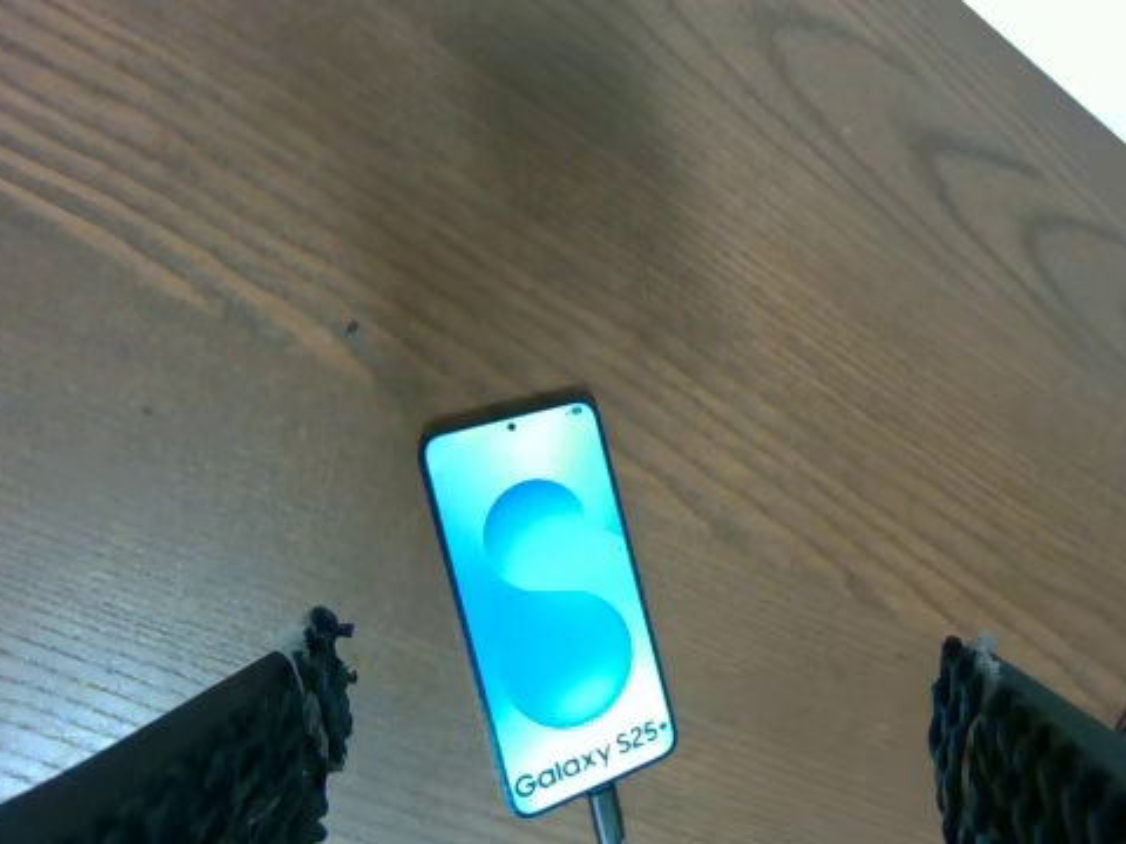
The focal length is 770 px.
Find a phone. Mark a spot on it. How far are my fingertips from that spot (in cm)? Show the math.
Where the fingertips would meet: at (639, 692), depth: about 9.5 cm
Phone: at (517, 472), depth: about 30.3 cm
Ahead = object depth - fingertip depth = 30.3 - 9.5 = 20.8 cm
Right of the fingertips: about -5.1 cm
Down from the fingertips: about -1.4 cm
Straight-line distance = sqrt(ahead^2 + right^2 + down^2) = sqrt(20.8^2 + (-5.1)^2 + (-1.4)^2) = 21.5 cm
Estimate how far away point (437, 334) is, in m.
0.304
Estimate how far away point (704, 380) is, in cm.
35.3
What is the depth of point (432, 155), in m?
0.309
